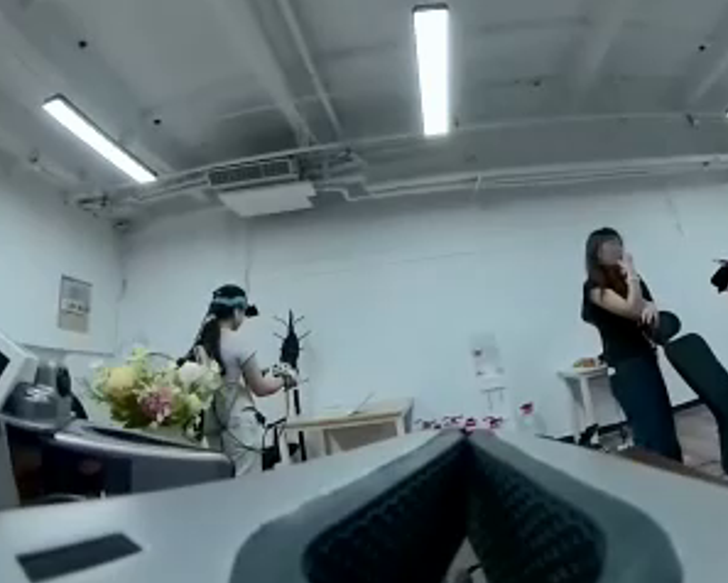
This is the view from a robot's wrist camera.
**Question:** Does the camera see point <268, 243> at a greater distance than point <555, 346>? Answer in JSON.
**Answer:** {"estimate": true}

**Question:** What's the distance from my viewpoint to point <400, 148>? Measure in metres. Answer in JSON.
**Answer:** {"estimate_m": 3.72}

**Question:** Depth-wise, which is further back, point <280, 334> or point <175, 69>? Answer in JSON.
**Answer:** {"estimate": "point <280, 334>"}

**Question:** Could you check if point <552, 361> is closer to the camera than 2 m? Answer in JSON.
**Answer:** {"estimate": false}

